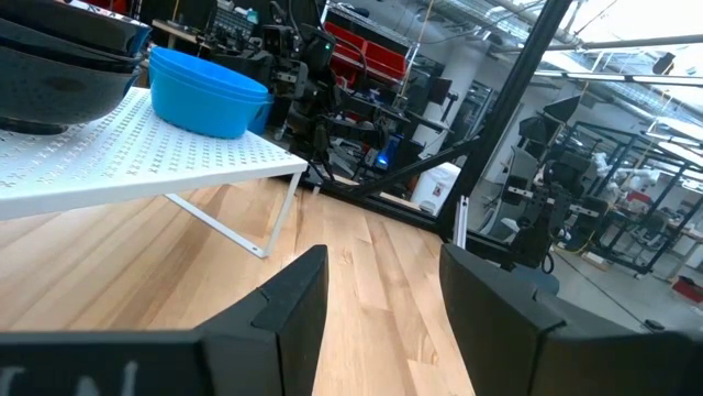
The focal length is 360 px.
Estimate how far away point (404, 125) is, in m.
3.494
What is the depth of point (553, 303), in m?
0.069
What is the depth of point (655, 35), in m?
3.857
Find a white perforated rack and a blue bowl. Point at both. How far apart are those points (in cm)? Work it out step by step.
White perforated rack: at (125, 157), depth ~ 24.6 cm
Blue bowl: at (215, 116), depth ~ 33.8 cm
Gap across the image ~ 5.8 cm
Depth gap = 33.8 - 24.6 = 9.2 cm
Distance = sqrt(gap across the image**2 + depth gap**2) = sqrt(5.8**2 + 9.2**2) = 10.9 cm
